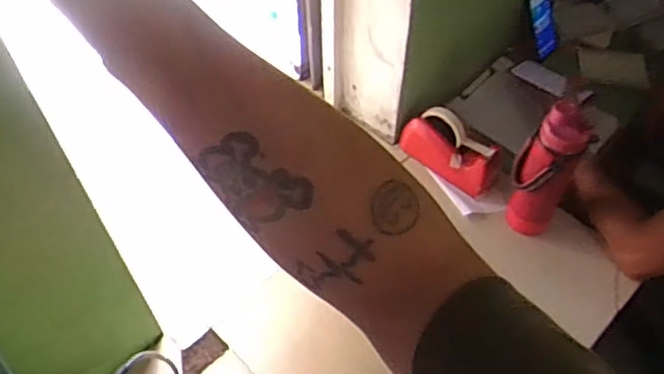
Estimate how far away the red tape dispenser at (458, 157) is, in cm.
112.8
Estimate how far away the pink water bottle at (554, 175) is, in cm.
99.1
